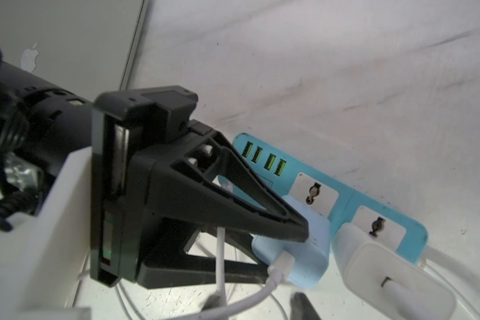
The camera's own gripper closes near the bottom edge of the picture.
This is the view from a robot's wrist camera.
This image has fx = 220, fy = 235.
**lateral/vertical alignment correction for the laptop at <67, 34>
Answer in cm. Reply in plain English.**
23.5 cm to the left and 11.8 cm up to line up with the laptop at <67, 34>.

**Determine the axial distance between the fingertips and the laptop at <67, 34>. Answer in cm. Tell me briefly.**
The laptop at <67, 34> is 25.6 cm ahead.

